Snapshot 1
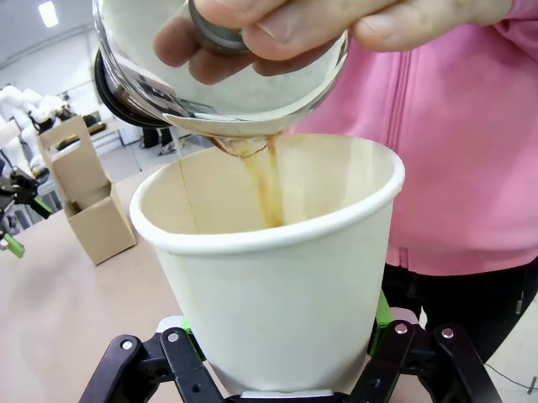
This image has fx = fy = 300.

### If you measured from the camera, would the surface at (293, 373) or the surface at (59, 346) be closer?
surface at (293, 373)

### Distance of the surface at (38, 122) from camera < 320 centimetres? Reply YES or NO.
YES.

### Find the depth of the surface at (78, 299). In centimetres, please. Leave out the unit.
36.6

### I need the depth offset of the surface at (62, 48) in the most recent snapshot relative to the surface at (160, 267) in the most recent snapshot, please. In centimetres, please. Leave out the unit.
378.9

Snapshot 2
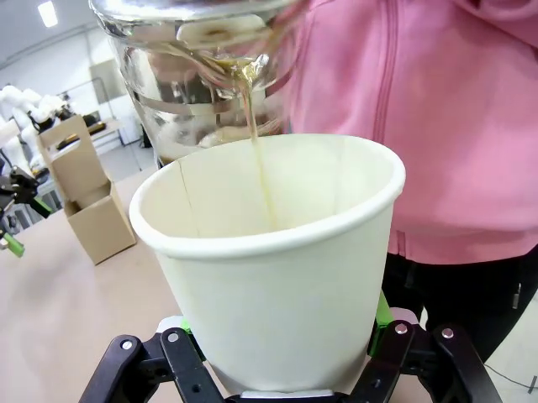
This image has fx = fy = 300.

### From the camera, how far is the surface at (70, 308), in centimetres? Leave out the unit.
34.9

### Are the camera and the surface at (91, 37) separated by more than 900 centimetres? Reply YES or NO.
NO.

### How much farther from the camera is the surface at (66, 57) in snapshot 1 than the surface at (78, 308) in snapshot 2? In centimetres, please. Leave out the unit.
395.8

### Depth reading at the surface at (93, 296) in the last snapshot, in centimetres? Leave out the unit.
36.7

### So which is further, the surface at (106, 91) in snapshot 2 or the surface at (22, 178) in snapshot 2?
surface at (106, 91) in snapshot 2

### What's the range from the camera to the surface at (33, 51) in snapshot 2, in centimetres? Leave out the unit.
384.2

